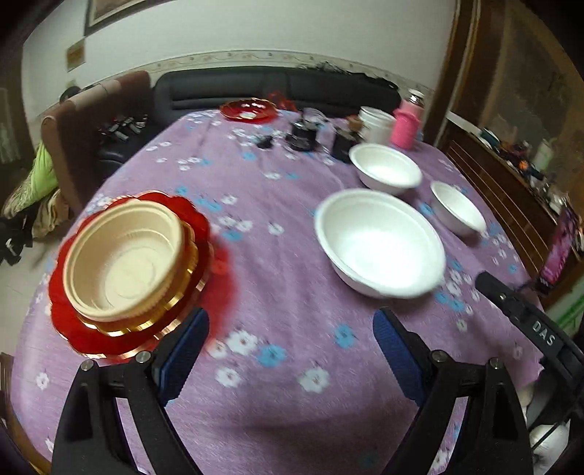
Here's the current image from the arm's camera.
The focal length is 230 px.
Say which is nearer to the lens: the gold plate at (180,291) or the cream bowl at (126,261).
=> the gold plate
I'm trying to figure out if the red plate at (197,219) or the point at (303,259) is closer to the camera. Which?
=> the red plate at (197,219)
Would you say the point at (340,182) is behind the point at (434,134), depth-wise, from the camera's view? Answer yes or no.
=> no
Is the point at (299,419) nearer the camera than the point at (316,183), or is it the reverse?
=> the point at (299,419)
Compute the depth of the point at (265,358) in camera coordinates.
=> approx. 0.179 meters
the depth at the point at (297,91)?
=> approx. 1.200 meters
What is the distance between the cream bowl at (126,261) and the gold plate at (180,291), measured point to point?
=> approx. 0.107 meters
